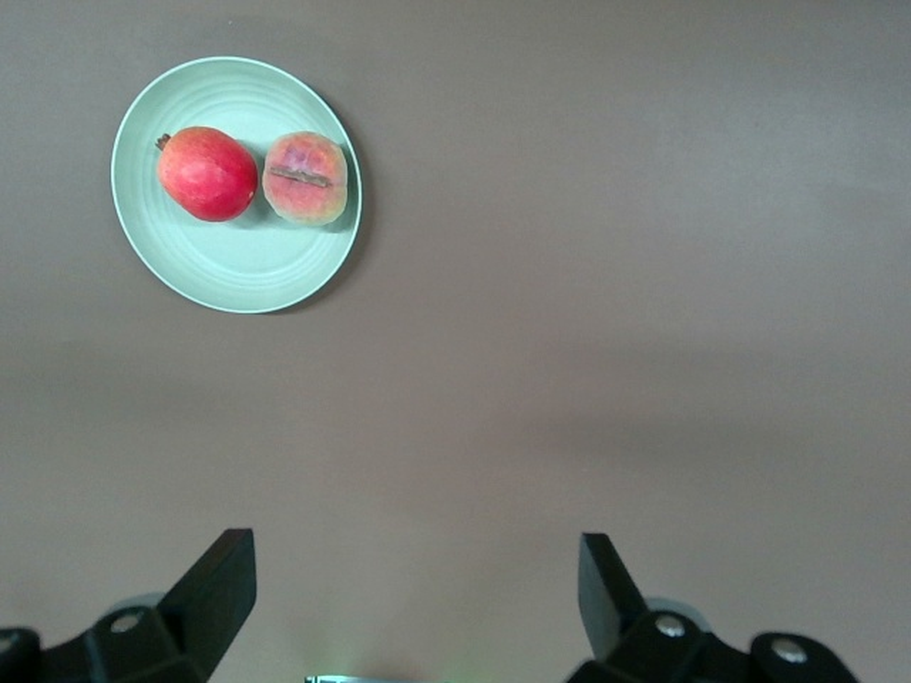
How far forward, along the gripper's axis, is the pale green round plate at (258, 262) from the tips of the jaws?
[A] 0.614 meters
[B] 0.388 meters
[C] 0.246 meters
B
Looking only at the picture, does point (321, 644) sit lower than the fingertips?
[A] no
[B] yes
B
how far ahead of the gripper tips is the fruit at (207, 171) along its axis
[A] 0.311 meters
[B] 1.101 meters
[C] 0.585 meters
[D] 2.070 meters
A
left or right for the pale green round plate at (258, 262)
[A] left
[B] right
A
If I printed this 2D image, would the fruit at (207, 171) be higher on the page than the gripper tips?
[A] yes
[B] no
A
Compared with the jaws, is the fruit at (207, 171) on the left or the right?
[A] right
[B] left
B
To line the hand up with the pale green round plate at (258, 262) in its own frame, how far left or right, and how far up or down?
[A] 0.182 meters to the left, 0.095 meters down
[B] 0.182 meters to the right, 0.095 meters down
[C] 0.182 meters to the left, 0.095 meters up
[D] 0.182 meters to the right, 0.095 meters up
C
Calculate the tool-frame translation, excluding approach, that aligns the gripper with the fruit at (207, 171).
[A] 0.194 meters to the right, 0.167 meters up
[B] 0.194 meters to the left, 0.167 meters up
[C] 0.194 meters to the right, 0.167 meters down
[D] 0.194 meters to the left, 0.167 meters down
B
